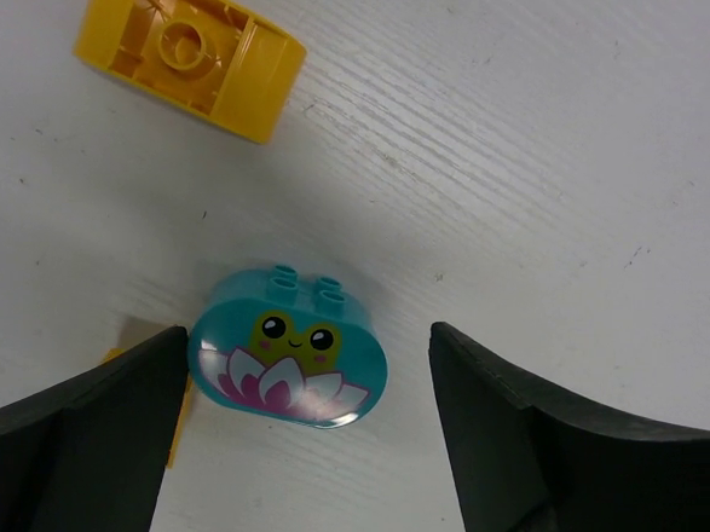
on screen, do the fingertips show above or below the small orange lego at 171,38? In the picture, the fingertips are below the small orange lego at 171,38.
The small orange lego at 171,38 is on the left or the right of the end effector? Should be left.
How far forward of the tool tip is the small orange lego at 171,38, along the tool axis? 5.4 cm ahead.
